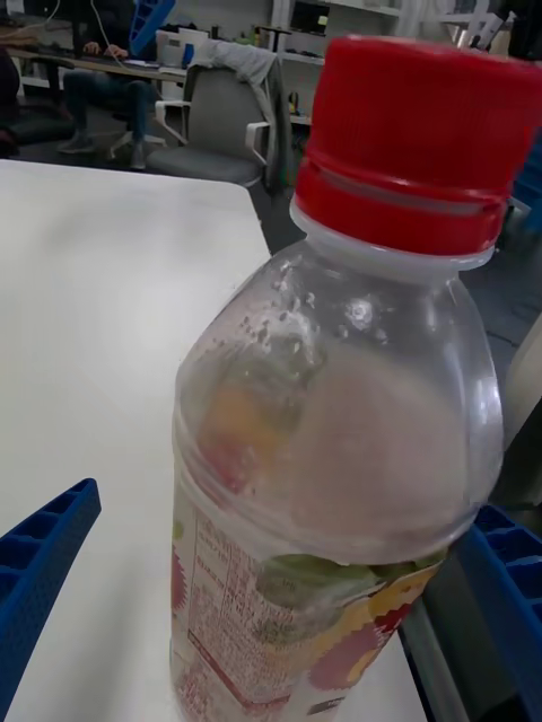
Prompt: Let me know the depth of the surface at (490, 287). Tell me briefly.
Response: Measured from the camera, the surface at (490, 287) is 100.4 inches away.

Prompt: What is the true 3D distance from the surface at (236, 227) to the bottle located at (339, 429)? Tell me briefly.
Response: As the crow flies, the surface at (236, 227) to the bottle located at (339, 429) is 21.5 inches.

Prompt: I want to know how far the surface at (105, 164) is from the camera. Tell me briefly.
Response: The surface at (105, 164) lies at roughly 131.8 inches from the camera.

